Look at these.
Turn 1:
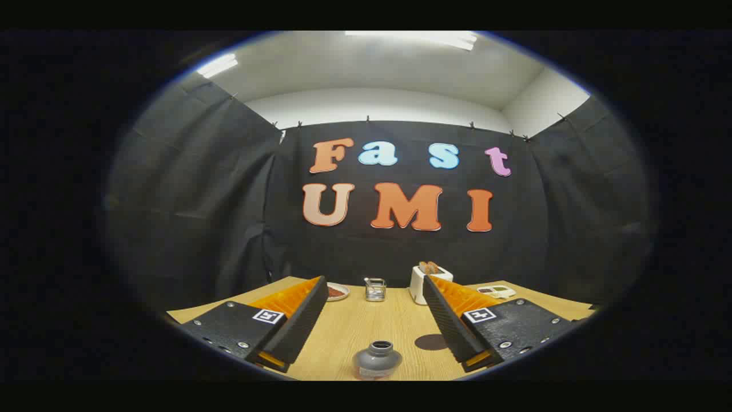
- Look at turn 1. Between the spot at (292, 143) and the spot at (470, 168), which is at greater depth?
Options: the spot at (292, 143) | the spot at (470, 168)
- the spot at (292, 143)
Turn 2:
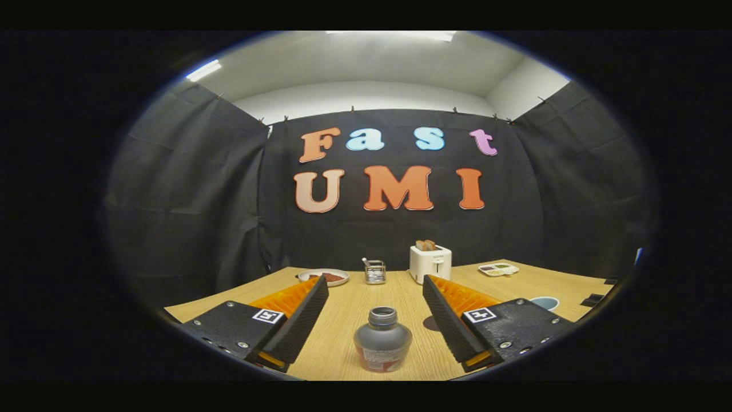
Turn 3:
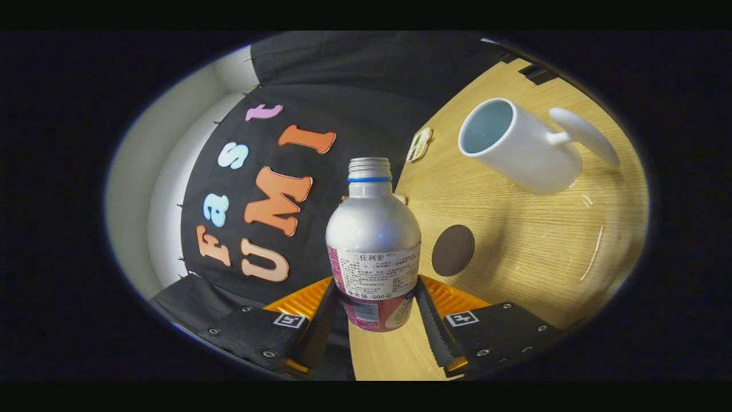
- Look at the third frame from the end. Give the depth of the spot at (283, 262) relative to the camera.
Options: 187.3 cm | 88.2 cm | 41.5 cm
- 88.2 cm
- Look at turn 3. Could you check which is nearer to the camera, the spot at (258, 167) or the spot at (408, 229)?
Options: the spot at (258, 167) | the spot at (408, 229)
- the spot at (408, 229)
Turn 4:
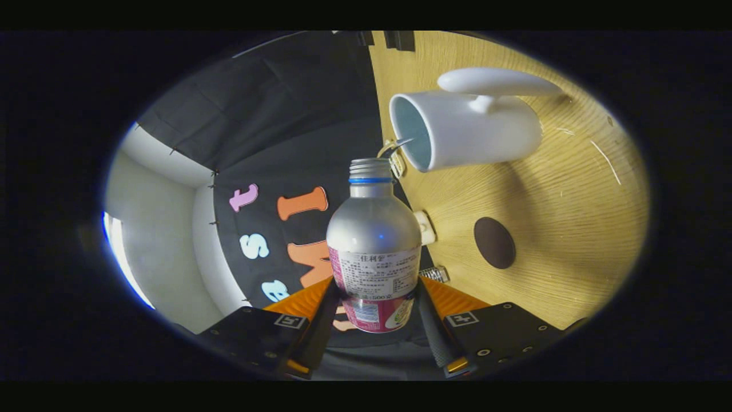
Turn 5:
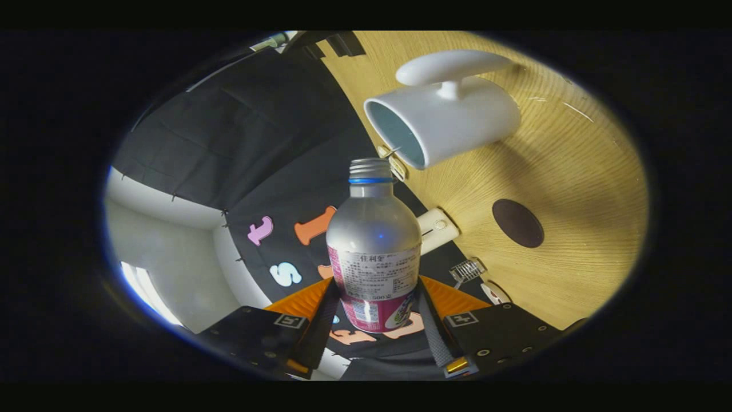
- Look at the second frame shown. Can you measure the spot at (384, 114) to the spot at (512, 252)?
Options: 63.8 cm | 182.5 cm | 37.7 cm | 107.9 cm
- 107.9 cm
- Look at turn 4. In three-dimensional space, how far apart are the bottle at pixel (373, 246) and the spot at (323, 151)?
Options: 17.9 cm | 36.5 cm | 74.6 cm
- 74.6 cm
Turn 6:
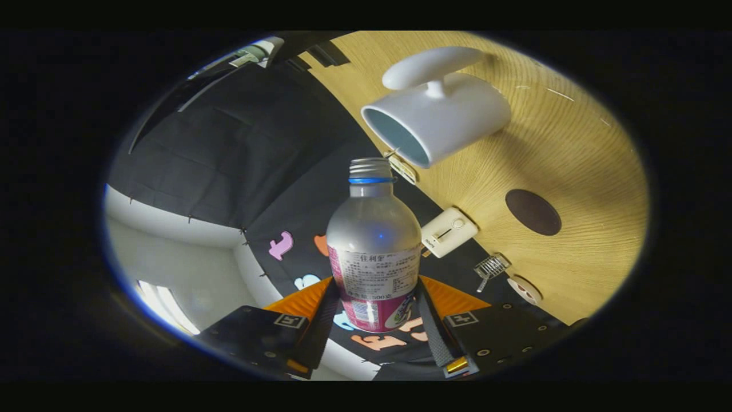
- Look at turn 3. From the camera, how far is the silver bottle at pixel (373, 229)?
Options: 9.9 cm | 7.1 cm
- 9.9 cm
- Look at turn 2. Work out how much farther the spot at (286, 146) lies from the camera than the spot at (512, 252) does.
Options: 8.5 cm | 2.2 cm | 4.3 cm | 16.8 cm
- 16.8 cm
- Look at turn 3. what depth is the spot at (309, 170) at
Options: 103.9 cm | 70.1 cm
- 70.1 cm
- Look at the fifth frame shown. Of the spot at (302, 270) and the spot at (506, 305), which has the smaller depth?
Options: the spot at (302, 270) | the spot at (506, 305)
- the spot at (506, 305)
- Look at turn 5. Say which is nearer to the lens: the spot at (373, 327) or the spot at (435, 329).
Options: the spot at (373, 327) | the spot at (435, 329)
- the spot at (435, 329)
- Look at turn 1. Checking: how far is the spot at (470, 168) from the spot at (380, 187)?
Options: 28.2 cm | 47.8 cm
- 47.8 cm
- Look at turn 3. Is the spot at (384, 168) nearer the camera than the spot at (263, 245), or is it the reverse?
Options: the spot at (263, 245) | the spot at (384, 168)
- the spot at (384, 168)
